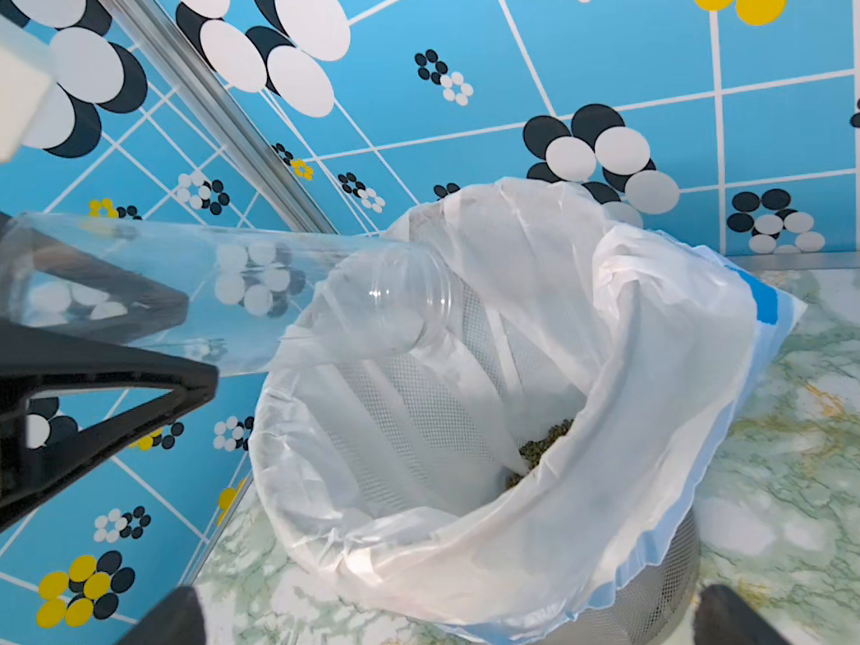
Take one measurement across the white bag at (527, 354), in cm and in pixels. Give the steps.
Actual span ≈ 20.9 cm
Edges: (385, 608), (606, 215)
Apparent span = √((606 − 385)² + (608 − 215)²) = 451 px
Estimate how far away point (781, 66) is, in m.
0.452
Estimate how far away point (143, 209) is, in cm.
67.5
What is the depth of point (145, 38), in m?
0.663
